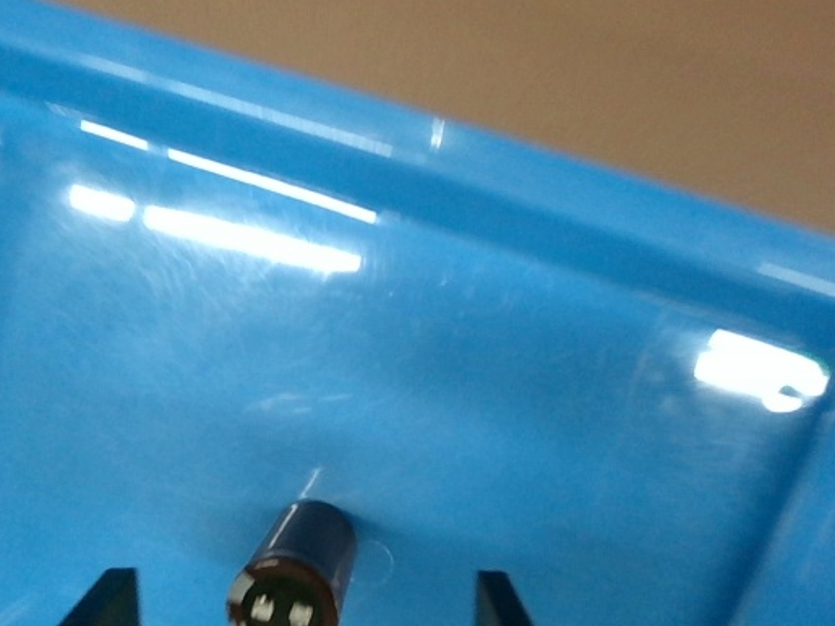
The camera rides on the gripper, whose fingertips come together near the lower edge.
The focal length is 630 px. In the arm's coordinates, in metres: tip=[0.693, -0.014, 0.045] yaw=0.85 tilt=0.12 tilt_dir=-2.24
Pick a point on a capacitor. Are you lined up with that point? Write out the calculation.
Capacitor: pixel (292, 579)
Going straight down, the gripper lands at: (306, 611)
Gap right in the image ~ -0.002 m
Gap up in the image ~ 0.010 m
Image right, in the arm's axes = (cos(yaw), sin(yaw)) = (cos(0.85), sin(0.85)) = (0.660, 0.751)
Image up, in the arm's axes = (-sin(yaw), cos(yaw)) = (-0.751, 0.660)
Move = gap right * image right + gap up * image up = -0.002 * (0.660, 0.751) + 0.010 * (-0.751, 0.660) = (-0.009, 0.005) m
New position = tip + move = (0.693, -0.014) + (-0.009, 0.005) = (0.684, -0.009) m
Length of the move = sqrt((-0.009)**2 + 0.005**2) = 0.010 m
Lined up (within 0.02 m)? 0.010 < 0.02, so yes
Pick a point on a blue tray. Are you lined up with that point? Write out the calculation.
Blue tray: pixel (146, 383)
Going straight down, the gripper lands at: (306, 611)
Gap right in the image ~ -0.060 m
Gap up in the image ~ 0.056 m
Image right, in the arm's axes = (cos(yaw), sin(yaw)) = (cos(0.85), sin(0.85)) = (0.660, 0.751)
Image up, in the arm's axes = (-sin(yaw), cos(yaw)) = (-0.751, 0.660)
Move = gap right * image right + gap up * image up = -0.060 * (0.660, 0.751) + 0.056 * (-0.751, 0.660) = (-0.082, -0.008) m
New position = tip + move = (0.693, -0.014) + (-0.082, -0.008) = (0.611, -0.022) m
Length of the move = sqrt((-0.082)**2 + (-0.008)**2) = 0.082 m
Lined up (within 0.02 m)? 0.082 >= 0.02, so no
